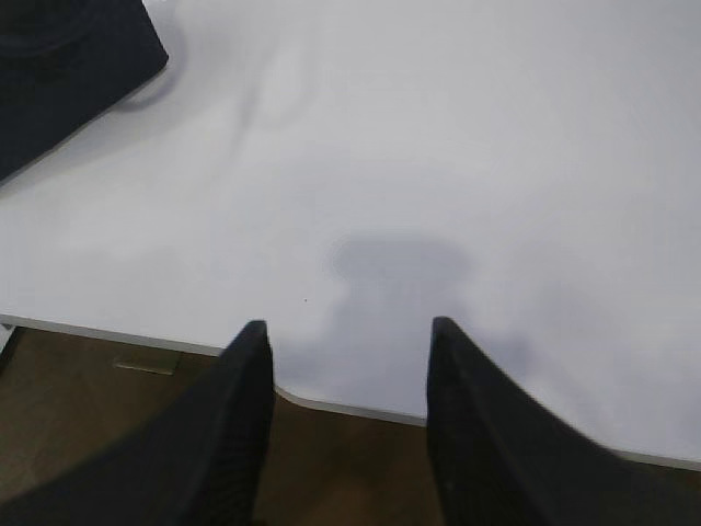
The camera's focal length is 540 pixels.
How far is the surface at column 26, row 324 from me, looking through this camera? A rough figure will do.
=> 0.36 m
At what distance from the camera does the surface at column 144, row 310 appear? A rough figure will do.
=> 0.36 m
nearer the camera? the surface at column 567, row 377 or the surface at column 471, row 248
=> the surface at column 567, row 377
